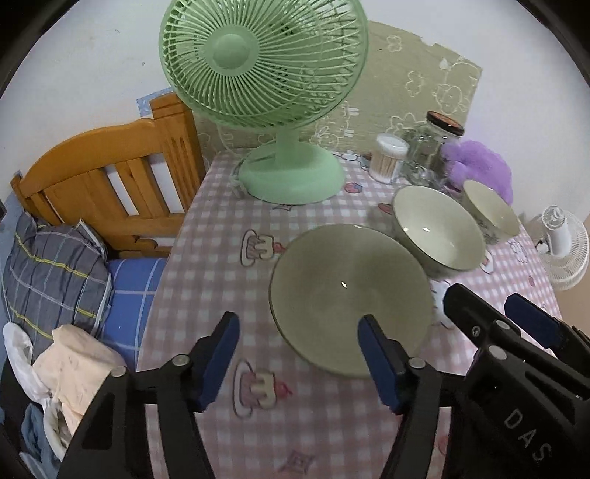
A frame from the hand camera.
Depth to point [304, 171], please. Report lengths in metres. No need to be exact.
0.33 m
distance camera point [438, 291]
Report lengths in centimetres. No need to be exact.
24 cm
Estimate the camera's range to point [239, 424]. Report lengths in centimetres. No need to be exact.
15 cm
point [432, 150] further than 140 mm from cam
Yes
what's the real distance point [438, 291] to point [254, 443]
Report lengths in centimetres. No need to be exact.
26 cm
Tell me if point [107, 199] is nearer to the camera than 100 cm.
Yes
